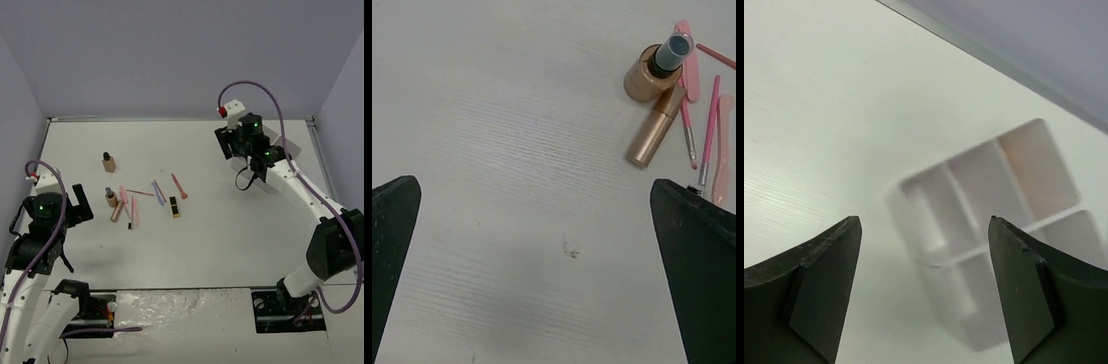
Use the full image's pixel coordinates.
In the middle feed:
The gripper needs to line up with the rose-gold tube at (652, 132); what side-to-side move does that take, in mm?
93 millimeters to the right
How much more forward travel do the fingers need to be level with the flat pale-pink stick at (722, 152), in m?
0.136 meters
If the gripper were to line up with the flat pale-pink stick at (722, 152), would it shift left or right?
right
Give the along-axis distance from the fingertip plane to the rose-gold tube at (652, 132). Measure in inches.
5.4 inches
